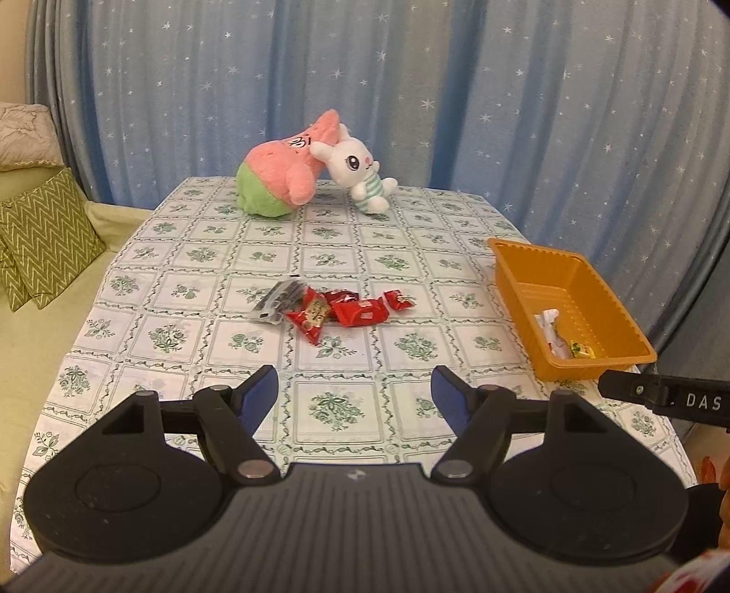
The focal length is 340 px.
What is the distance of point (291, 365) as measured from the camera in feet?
1.178

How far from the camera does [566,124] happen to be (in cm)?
74.0

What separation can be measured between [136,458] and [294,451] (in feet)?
0.820

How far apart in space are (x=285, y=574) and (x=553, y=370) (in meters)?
0.394

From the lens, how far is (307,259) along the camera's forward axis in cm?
51.9

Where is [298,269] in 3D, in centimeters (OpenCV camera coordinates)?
(-8.4, -2.8, 49.5)

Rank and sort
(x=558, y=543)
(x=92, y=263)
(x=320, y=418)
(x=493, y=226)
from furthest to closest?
(x=92, y=263)
(x=493, y=226)
(x=320, y=418)
(x=558, y=543)

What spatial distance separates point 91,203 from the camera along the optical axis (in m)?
0.964

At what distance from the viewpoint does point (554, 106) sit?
2.418ft

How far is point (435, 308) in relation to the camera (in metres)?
0.464

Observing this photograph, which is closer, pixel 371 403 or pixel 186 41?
pixel 371 403

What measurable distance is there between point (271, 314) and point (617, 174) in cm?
98.3

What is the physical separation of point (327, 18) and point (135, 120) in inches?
29.19

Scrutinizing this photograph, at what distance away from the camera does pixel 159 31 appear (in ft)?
2.278

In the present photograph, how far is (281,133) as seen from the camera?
36.82 inches

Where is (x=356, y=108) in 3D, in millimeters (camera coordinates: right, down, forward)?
(1, -483, 826)

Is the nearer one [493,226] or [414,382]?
[414,382]

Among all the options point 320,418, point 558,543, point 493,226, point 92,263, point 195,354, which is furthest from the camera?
point 92,263

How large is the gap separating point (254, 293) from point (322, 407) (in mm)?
193

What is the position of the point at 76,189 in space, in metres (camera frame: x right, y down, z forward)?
(-1.030, -0.365, 0.901)

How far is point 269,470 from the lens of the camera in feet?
0.196

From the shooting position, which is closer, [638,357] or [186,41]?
[638,357]

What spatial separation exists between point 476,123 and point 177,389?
0.895 meters
